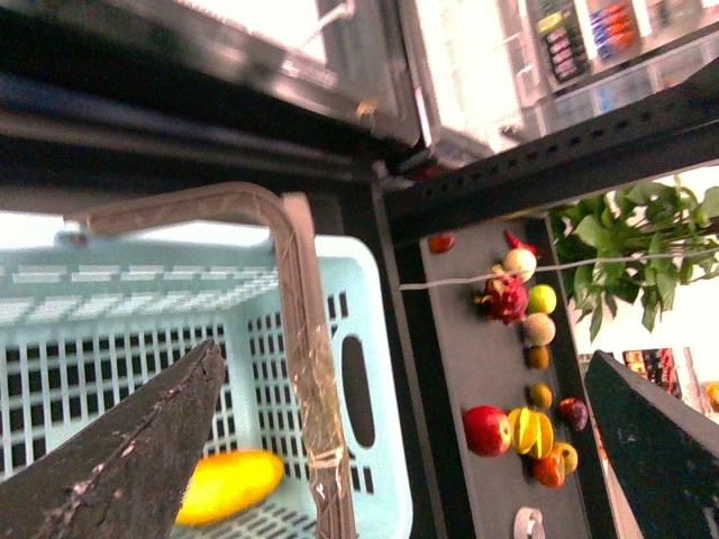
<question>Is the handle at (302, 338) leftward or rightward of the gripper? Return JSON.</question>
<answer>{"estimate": "left"}</answer>
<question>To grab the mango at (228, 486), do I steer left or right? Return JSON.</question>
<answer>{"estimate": "left"}</answer>
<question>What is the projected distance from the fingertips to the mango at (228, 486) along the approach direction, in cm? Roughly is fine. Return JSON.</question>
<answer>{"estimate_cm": 19}</answer>
